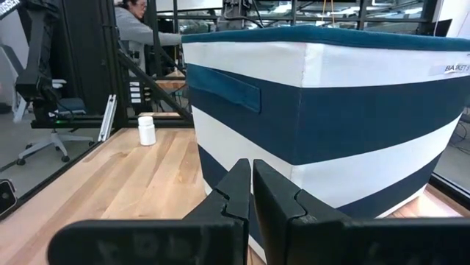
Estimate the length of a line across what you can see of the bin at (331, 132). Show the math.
Physical span ≈ 37.2 cm
Opposite edges: (192, 108), (453, 132)
Span in the image = √((453 - 192)² + (132 - 108)²) = 262 px
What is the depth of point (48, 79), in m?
0.74
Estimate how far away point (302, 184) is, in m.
0.21
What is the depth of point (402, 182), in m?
0.32
